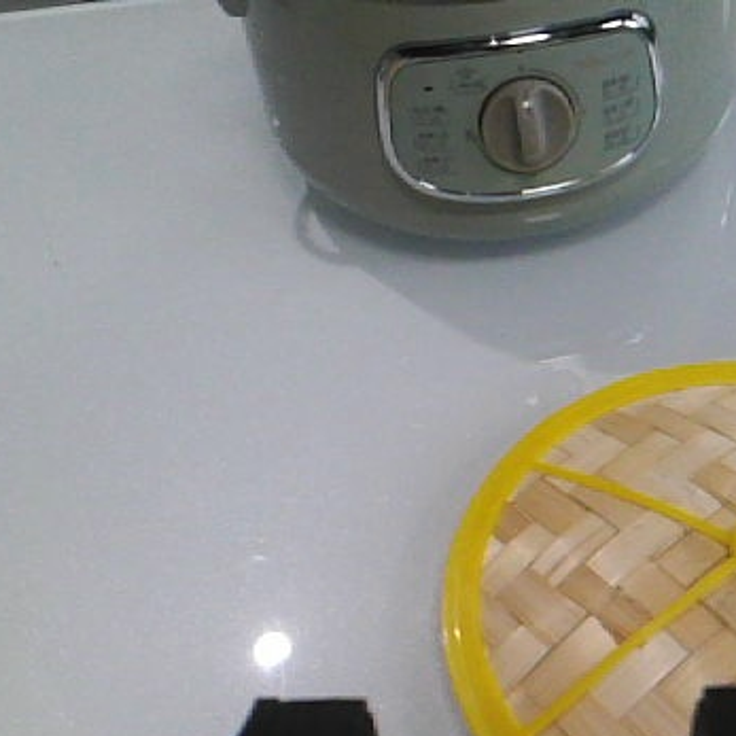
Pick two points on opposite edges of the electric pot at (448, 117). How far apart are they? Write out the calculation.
True size ≈ 21.5 cm
Opposite edges: (272, 119), (720, 119)
Size in pixels = 720 - 272 = 448 px
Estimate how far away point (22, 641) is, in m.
0.410
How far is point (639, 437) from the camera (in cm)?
41.2
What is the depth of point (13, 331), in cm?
51.6
